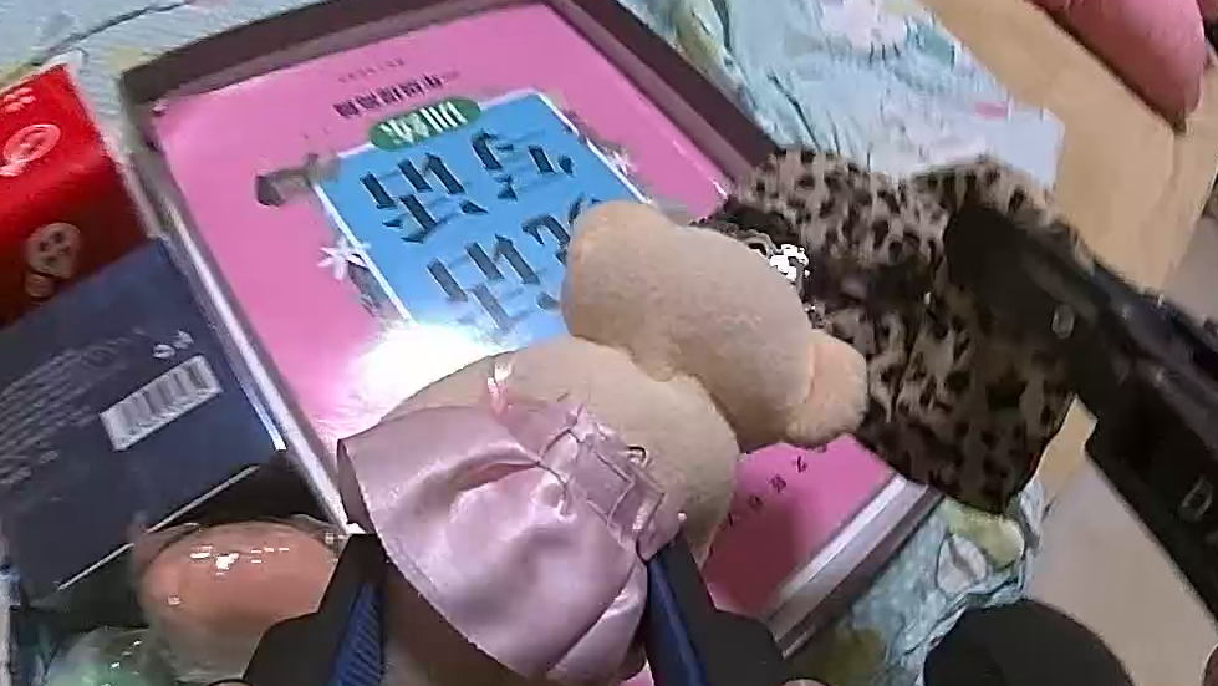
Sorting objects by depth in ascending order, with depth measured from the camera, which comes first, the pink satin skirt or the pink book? The pink satin skirt.
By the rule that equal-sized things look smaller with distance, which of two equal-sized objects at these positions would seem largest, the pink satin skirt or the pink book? The pink satin skirt.
